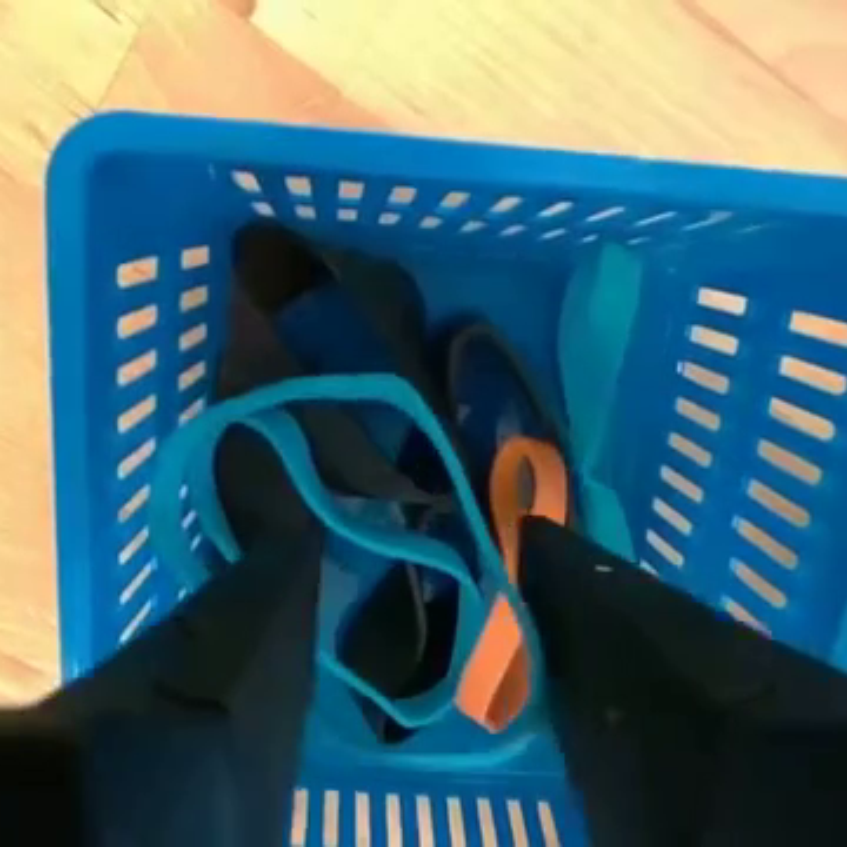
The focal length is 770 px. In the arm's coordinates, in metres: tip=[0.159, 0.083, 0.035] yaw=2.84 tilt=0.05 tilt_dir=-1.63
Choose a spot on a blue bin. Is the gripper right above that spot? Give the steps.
Blue bin: pixel (815, 271)
Where the gripper would land: (417, 488)
Error right in the image ≈ 0.057 m
Error up in the image ≈ 0.038 m
Image right, in the arm's axes = (cos(yaw), sin(yaw)) = (cos(2.84), sin(2.84)) = (-0.955, 0.297)
Image up, in the arm's axes = (-sin(yaw), cos(yaw)) = (-0.297, -0.955)
Move = error right × image right + error up × image up = 0.057 × (-0.955, 0.297) + 0.038 × (-0.297, -0.955) = (-0.066, -0.019) m
Target = tip + move = (0.159, 0.083) + (-0.066, -0.019) = (0.093, 0.064) m
Distance to move = √((-0.066)² + (-0.019)²) = 0.069 m
Lined up (within 0.02 m)? 0.069 ≥ 0.02, so no
